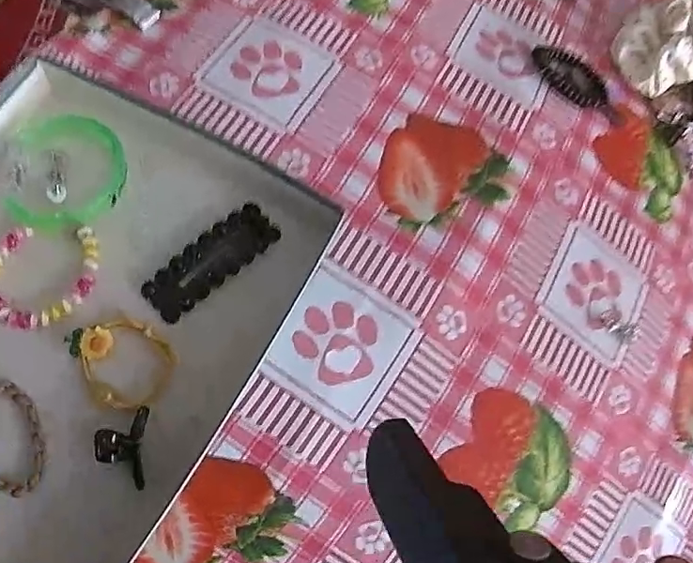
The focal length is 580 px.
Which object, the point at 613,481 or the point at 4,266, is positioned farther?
the point at 613,481

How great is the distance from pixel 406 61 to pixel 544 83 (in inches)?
4.22

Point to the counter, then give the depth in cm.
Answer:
(518, 295), 34.6 cm

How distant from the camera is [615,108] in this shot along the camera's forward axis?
40.2 centimetres

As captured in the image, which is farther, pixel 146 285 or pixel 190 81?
pixel 190 81

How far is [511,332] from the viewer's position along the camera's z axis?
0.34m

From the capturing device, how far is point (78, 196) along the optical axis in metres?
0.31

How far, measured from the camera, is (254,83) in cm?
35.1

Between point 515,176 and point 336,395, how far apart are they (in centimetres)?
18.2

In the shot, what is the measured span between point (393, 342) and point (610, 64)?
0.30 metres

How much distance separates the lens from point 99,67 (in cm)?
34.1

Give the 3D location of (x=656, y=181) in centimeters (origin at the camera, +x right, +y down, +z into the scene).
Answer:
(24.3, -7.2, 39.2)

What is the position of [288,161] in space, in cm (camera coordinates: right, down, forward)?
(-3.3, -7.2, 34.2)

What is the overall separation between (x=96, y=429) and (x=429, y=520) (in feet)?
0.78

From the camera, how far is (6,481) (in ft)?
0.85

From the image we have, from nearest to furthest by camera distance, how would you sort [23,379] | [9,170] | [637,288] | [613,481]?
[23,379] < [9,170] < [613,481] < [637,288]

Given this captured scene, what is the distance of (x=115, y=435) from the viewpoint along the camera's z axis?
270mm

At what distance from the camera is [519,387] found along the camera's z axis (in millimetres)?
333
